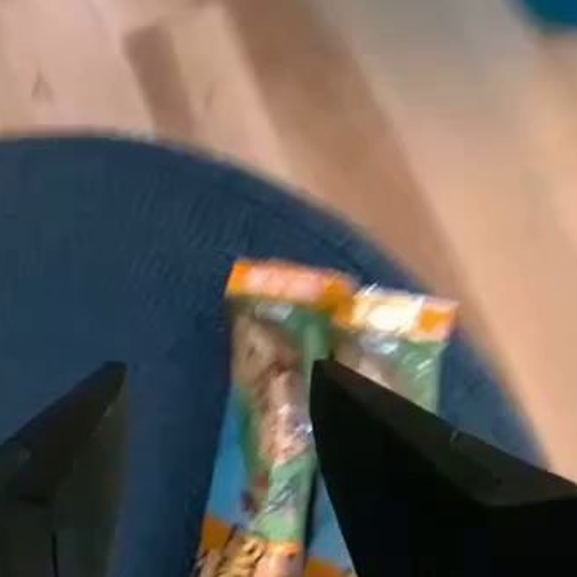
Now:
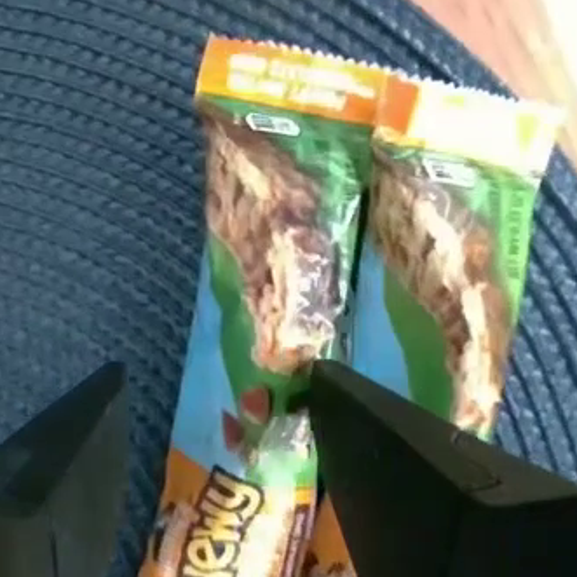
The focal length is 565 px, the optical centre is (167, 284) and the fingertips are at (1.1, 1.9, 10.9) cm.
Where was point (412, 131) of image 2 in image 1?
[358, 318]
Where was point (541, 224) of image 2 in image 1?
[442, 376]
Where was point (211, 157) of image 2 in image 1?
[235, 331]
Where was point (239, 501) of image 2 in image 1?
[250, 546]
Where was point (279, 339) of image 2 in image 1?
[276, 441]
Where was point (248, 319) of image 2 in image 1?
[257, 428]
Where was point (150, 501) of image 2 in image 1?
[191, 553]
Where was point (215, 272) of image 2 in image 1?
[235, 401]
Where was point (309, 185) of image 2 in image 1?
[294, 348]
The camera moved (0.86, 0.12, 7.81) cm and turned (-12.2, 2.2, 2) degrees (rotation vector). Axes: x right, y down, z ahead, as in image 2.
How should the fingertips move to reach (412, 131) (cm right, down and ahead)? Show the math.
Same point in image 1: (358, 318)
Lens distortion: small
Without the rotation = (358, 318) rotated by (12.2, -2.2, -2) degrees = (335, 191)
Parallax in x = 335 - 412 = -77 px
Pixels from centre = 335 - 167 = 168 px
Depth = (focal length * move right - pixels from centre * move ahead) / parallax = (565 * 0.86 - 168 * 7.81) / (-77) = (485.9 - 1312.08) / (-77) = -826.18 / (-77) = 10.7 cm
Right of the camera = (x - centre x) * depth / focal length = (412 - 167) * 10.7 / 565 = 4.6 cm
Down from the camera = (y - centre y) * depth / focal length = (131 - 284) * 10.7 / 565 = -2.9 cm
Offset = (right, down, depth) - fingertips = (4.6, -2.9, 10.7) - (1.1, 1.9, 10.9) = (3.5, -4.8, -0.2) cm
Between the fingers? no
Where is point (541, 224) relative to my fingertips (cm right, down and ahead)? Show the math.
Same point in image 1: (442, 376)
Lens distortion: small
Without the rotation = (442, 376) rotated by (12.2, -2.2, -2) degrees = (414, 245)
Parallax in x = 414 - 541 = -127 px
Pixels from centre = 414 - 167 = 247 px
Depth = (focal length * move right - pixels from centre * move ahead) / parallax = (565 * 0.86 - 247 * 7.81) / (-127) = (485.9 - 1929.07) / (-127) = -1443.17 / (-127) = 11.4 cm
Right of the camera = (x - centre x) * depth / focal length = (541 - 167) * 11.4 / 565 = 7.5 cm
Down from the camera = (y - centre y) * depth / focal length = (224 - 284) * 11.4 / 565 = -1.2 cm
Offset = (right, down, depth) - fingertips = (7.5, -1.2, 11.4) - (1.1, 1.9, 10.9) = (6.4, -3.1, 0.5) cm
Between the fingers? no
